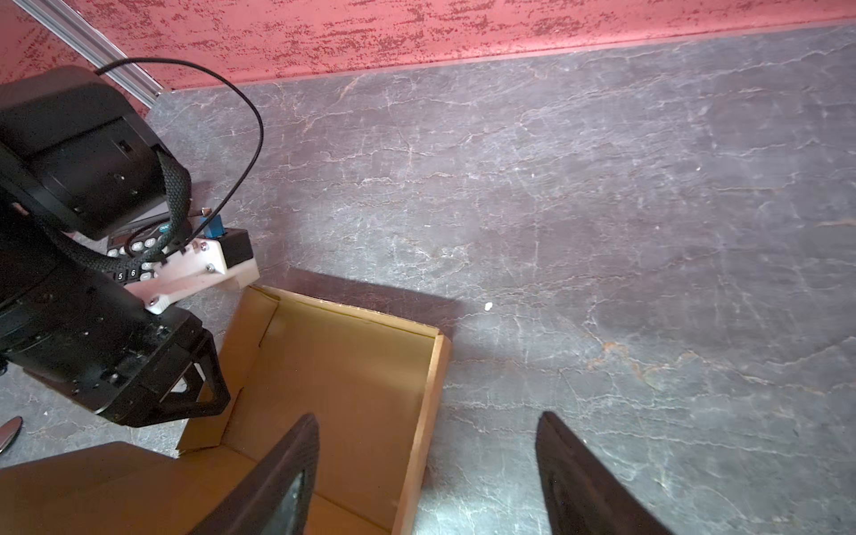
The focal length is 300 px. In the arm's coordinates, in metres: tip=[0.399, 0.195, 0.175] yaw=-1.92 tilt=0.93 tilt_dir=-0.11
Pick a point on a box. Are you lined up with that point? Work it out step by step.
Box: at (352, 364)
Spot straight below the gripper: (484, 415)
Offset right in the picture ≈ -0.117 m
Offset up in the picture ≈ 0.040 m
Picture right, in the arm's axes = (cos(yaw), sin(yaw)) = (cos(-1.92), sin(-1.92)) = (-0.342, -0.940)
Picture up, in the arm's axes = (-sin(yaw), cos(yaw)) = (0.940, -0.342)
Move = offset right · picture right + offset up · picture up = -0.117 · (-0.342, -0.940) + 0.040 · (0.940, -0.342) = (0.078, 0.096) m
Goal = tip + move = (0.399, 0.195) + (0.078, 0.096) = (0.477, 0.291) m
Distance to move = √(0.078² + 0.096²) = 0.124 m
Lined up (within 0.02 m)? 0.124 ≥ 0.02, so no
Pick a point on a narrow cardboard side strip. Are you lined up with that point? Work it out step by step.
Narrow cardboard side strip: at (257, 307)
Spot straight below the gripper: (484, 415)
Offset right in the picture ≈ -0.214 m
Offset up in the picture ≈ 0.093 m
Picture right, in the arm's axes = (cos(yaw), sin(yaw)) = (cos(-1.92), sin(-1.92)) = (-0.342, -0.940)
Picture up, in the arm's axes = (-sin(yaw), cos(yaw)) = (0.940, -0.342)
Move = offset right · picture right + offset up · picture up = -0.214 · (-0.342, -0.940) + 0.093 · (0.940, -0.342) = (0.161, 0.169) m
Goal = tip + move = (0.399, 0.195) + (0.161, 0.169) = (0.560, 0.364) m
Distance to move = √(0.161² + 0.169²) = 0.233 m
Lined up (within 0.02 m)? 0.233 ≥ 0.02, so no
